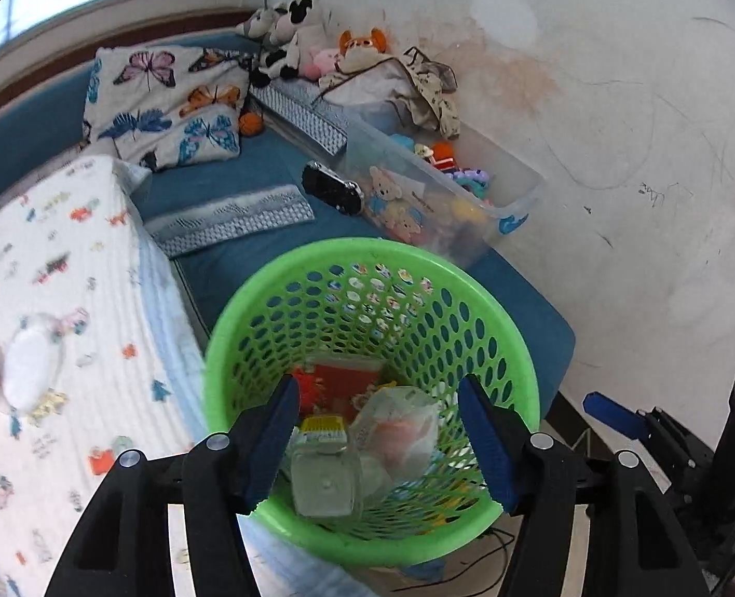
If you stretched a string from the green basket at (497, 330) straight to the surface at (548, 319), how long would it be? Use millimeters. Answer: 556 mm.
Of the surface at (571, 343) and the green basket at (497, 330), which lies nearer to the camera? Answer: The green basket at (497, 330).
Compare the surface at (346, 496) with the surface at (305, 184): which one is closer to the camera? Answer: The surface at (346, 496).
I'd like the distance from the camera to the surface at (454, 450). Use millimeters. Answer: 307 mm.
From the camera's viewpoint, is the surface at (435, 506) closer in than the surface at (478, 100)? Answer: Yes.
